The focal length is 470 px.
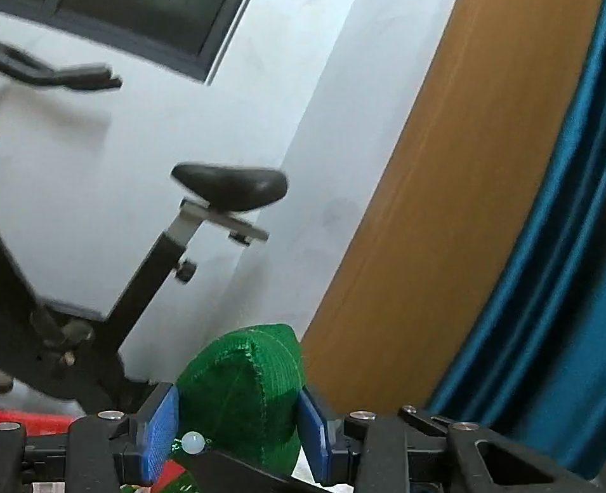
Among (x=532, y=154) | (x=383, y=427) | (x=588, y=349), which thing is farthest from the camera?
(x=532, y=154)

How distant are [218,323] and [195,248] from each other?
232 millimetres

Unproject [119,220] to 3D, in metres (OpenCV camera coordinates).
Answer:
(-0.492, -0.076, 1.216)

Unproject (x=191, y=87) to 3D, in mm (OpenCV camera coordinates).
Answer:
(-286, -428, 1198)

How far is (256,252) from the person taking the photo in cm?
128.9

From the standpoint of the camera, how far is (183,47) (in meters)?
1.274

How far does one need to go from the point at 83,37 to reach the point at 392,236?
0.987 meters

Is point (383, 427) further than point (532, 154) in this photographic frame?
No

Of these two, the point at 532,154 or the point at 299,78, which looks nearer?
the point at 532,154

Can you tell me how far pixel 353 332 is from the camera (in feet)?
2.663

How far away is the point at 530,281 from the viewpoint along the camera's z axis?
865 millimetres

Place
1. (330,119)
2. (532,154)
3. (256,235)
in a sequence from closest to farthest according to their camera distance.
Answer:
(532,154)
(256,235)
(330,119)

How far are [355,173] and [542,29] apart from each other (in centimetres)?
49.2

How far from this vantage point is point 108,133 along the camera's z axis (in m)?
1.150

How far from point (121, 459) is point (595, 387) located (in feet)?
2.652

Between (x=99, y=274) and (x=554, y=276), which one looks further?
(x=99, y=274)

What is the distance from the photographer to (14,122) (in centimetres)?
104.6

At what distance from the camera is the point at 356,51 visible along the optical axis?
1122mm

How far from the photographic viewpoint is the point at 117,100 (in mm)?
1138

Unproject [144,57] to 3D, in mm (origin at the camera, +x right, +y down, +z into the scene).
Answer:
(-408, -516, 1157)

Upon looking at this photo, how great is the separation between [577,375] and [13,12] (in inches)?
62.89

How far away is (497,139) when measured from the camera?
0.785 metres

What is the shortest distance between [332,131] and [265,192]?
0.280 meters
